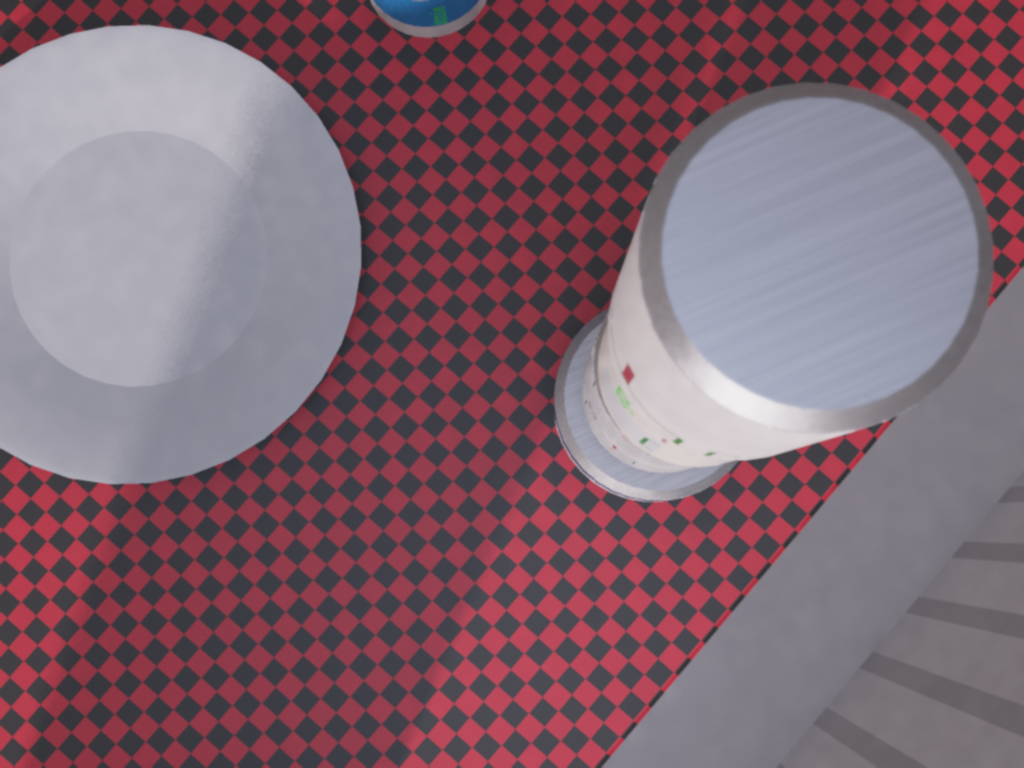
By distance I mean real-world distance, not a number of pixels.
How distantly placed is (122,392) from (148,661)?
0.381 feet

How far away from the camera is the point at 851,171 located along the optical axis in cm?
29.4

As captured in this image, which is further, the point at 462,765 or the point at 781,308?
the point at 462,765

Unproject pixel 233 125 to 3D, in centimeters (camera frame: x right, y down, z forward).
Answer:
(-12.1, -11.3, 69.5)

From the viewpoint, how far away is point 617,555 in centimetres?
68.7

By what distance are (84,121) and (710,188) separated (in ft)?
1.54

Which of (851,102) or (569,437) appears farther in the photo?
(569,437)

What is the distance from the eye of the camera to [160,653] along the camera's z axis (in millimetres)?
685

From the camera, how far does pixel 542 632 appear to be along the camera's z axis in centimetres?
68.4

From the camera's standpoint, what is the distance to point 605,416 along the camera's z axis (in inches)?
21.76

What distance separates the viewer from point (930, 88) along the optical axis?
704mm

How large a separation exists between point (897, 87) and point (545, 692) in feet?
1.00

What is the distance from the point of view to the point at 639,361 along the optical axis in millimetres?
343

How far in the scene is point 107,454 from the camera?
0.68 metres

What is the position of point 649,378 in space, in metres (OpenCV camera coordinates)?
(0.029, -0.001, 0.342)

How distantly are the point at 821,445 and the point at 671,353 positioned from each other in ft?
1.34
